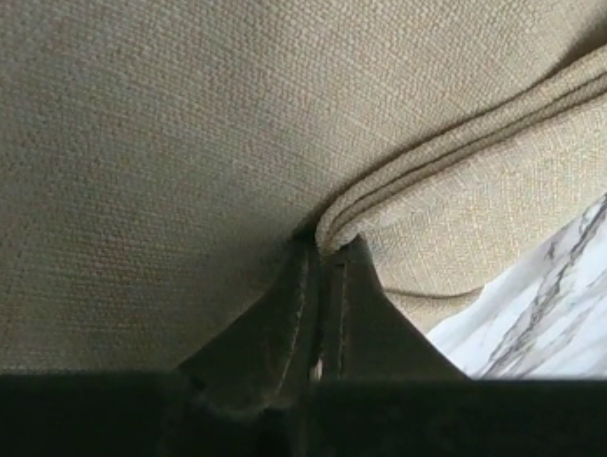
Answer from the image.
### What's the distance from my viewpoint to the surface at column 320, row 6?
The camera is 0.102 m from the surface at column 320, row 6.

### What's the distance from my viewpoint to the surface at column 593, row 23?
The camera is 0.134 m from the surface at column 593, row 23.

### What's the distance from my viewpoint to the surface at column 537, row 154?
The camera is 0.147 m from the surface at column 537, row 154.

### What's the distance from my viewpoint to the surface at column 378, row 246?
The camera is 0.149 m from the surface at column 378, row 246.

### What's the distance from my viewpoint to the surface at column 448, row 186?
The camera is 0.142 m from the surface at column 448, row 186.

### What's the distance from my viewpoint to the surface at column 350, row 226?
The camera is 0.139 m from the surface at column 350, row 226.

